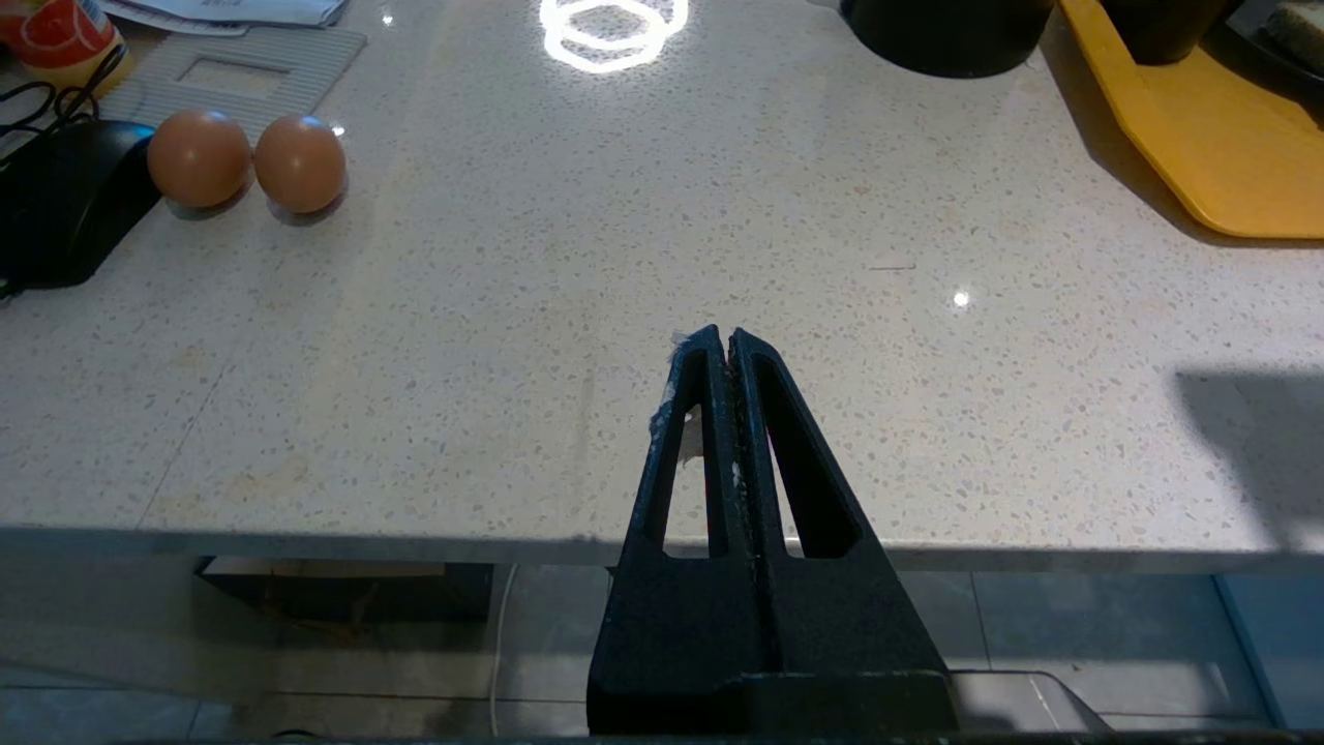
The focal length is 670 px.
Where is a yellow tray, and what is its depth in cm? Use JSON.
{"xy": [1229, 138], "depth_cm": 41.7}
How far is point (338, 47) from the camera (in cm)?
46.0
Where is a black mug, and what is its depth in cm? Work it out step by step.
Location: (944, 37)
Edge pixels: (859, 38), (1037, 38)
Apparent span = 1037 - 859 = 178 px
True span ≈ 11.5 cm
Distance from the camera = focal length × true span / apparent span = 670 × 11.5 / 178 = 43.3 cm
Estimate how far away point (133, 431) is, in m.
0.309
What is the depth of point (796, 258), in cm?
36.3
